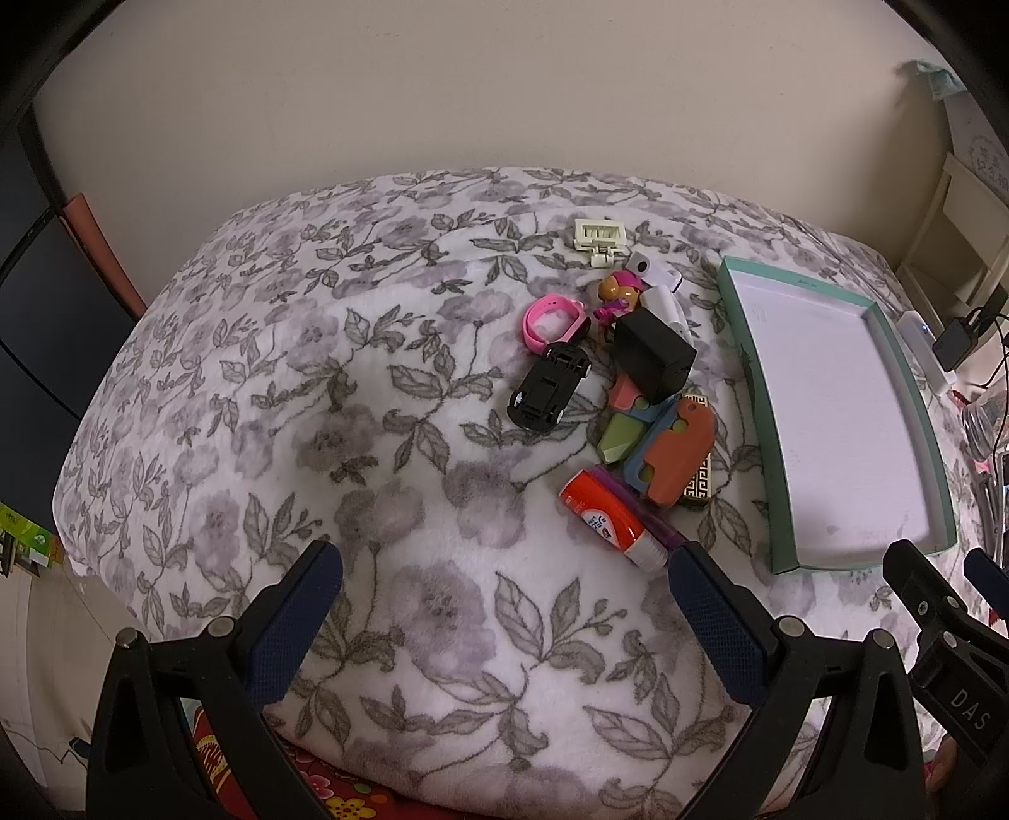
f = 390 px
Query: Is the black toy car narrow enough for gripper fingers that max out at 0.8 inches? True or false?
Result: false
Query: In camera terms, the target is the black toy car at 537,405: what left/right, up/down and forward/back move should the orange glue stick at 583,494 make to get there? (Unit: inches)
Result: 0.9 inches to the left / 2.1 inches up / 1.2 inches forward
